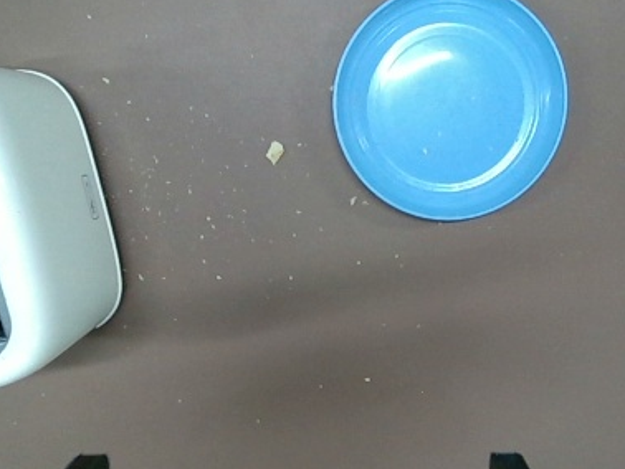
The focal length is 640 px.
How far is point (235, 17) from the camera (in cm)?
54.7
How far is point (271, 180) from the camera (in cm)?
56.9
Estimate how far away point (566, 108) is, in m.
0.54
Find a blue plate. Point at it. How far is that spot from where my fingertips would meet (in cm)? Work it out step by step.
Where the fingertips would meet: at (302, 466), depth ≈ 16.4 cm
Blue plate: at (448, 86), depth ≈ 55.2 cm
Ahead = object depth - fingertip depth = 55.2 - 16.4 = 38.8 cm
Right of the fingertips ≈ 10.2 cm
Down from the fingertips ≈ -18.1 cm
Straight-line distance = √(ahead² + right² + down²) = √(38.8² + 10.2² + (-18.1)²) = 44.0 cm
